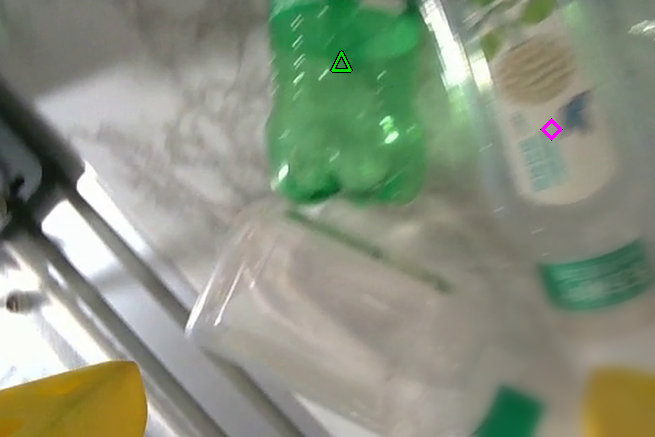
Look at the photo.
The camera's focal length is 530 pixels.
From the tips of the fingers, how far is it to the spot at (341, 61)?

approx. 129 mm

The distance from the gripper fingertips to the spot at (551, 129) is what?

approx. 117 mm

